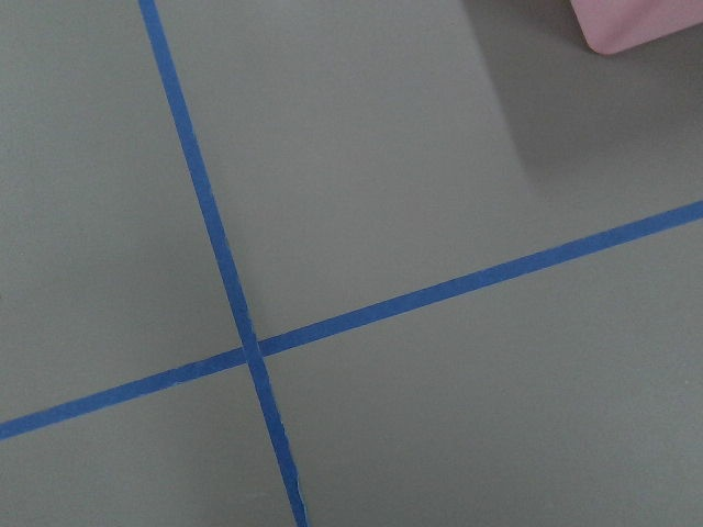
The image puts the surface at x=147, y=408 at a depth of 31.2 centimeters.
The distance from the camera to the surface at x=34, y=272 is 31.9 centimeters.
From the lens, the surface at x=164, y=160 is about 31.7 centimeters away.
Measured from the camera, the surface at x=665, y=374 is 29.7 centimeters away.
The range from the camera to the surface at x=21, y=284 is 31.9 centimeters.
The depth of the surface at x=250, y=195 is 31.4 centimeters.
The actual distance between the surface at x=250, y=195 and the surface at x=21, y=284 is close to 15.5 centimeters.
Going straight from the surface at x=667, y=423 to the surface at x=164, y=160 covers 33.9 centimeters.
